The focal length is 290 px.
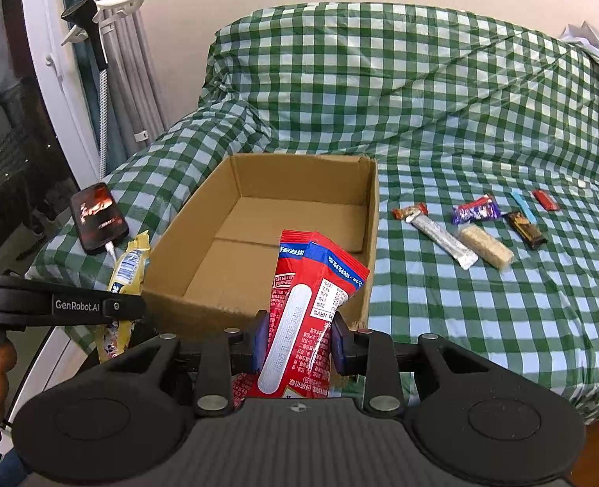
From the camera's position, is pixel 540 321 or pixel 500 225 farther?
pixel 500 225

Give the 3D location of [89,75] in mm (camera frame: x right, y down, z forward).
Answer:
(-691, -561, 657)

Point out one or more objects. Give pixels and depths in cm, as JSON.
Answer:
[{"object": "red packet", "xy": [306, 300], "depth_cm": 13.0}]

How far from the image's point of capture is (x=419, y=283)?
16.68 inches

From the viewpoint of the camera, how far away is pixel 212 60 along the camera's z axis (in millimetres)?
718

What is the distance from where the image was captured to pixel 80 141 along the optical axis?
0.86m

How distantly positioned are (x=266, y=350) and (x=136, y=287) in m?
0.14

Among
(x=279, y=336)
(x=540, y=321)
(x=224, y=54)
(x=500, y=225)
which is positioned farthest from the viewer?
(x=224, y=54)

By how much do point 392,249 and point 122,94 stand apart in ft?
2.97

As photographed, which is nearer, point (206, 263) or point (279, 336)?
point (279, 336)

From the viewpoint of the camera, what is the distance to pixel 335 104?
2.286 ft

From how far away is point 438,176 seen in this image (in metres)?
0.64

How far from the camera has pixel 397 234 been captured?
1.691 ft

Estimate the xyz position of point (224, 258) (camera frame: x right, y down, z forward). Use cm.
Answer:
(-12.4, 2.4, 47.0)

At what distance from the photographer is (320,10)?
23.06 inches

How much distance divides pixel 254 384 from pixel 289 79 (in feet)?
2.49

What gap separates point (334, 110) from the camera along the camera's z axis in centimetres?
70.6

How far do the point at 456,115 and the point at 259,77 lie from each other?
1.740 ft
